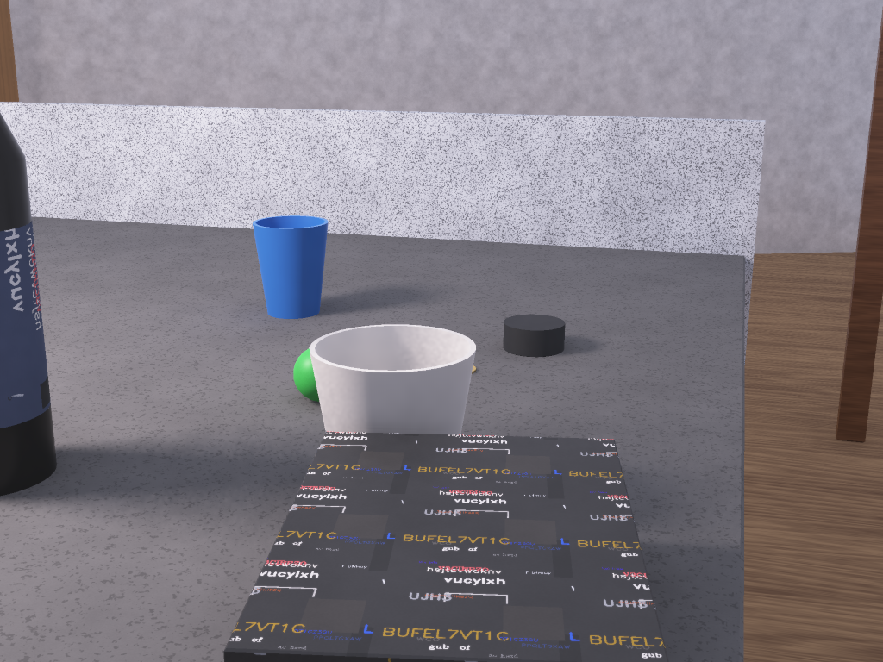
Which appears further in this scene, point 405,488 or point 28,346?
point 28,346

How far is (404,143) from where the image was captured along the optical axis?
132.9cm

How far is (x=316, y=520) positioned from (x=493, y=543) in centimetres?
7.7

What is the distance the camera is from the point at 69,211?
4.859 ft

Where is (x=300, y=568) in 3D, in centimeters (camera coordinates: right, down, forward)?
(-5.4, 9.1, 41.1)

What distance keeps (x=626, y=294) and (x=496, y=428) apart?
1.321 ft

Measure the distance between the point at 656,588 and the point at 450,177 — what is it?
0.877 meters

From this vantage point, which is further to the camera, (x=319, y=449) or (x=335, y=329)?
(x=335, y=329)

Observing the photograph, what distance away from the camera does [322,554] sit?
42.2cm

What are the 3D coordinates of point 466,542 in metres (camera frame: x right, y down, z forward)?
(0.010, 0.085, 0.432)

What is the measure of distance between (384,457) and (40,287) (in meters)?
0.699

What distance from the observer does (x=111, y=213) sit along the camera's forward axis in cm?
146.4

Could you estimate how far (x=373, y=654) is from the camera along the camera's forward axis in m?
0.355

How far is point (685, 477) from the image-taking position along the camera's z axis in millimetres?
636

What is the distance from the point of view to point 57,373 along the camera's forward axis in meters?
0.823

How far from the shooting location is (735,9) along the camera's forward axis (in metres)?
4.105

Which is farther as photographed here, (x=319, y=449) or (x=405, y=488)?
(x=319, y=449)
